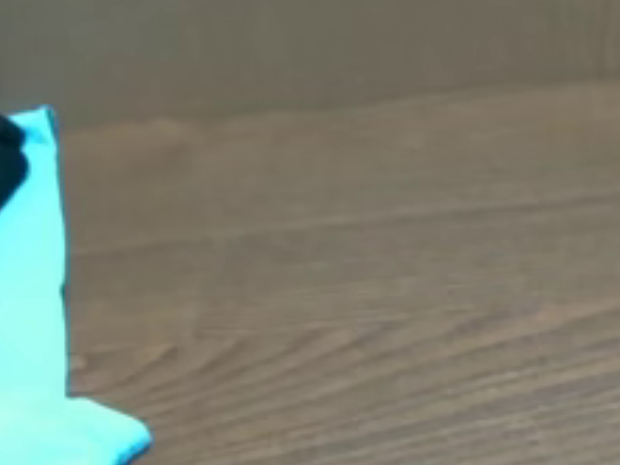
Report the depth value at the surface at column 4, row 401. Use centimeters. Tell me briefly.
From where the picture was taken, the surface at column 4, row 401 is about 37.0cm away.

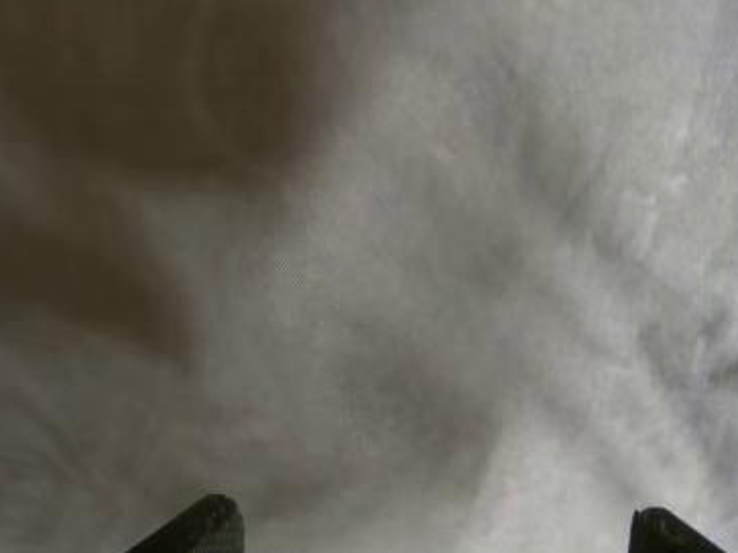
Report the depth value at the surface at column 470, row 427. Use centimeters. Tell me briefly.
From where the picture was taken, the surface at column 470, row 427 is about 14.3cm away.

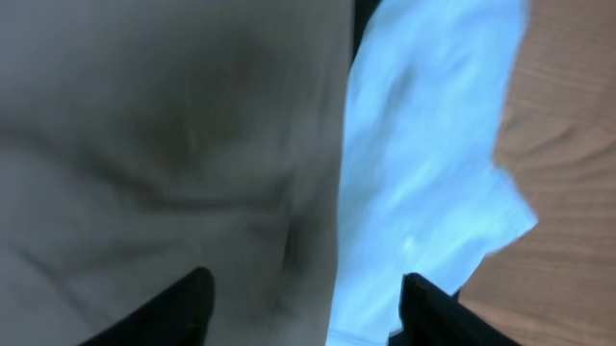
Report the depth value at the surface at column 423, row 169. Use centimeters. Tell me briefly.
From where the picture was taken, the surface at column 423, row 169 is about 17.5cm away.

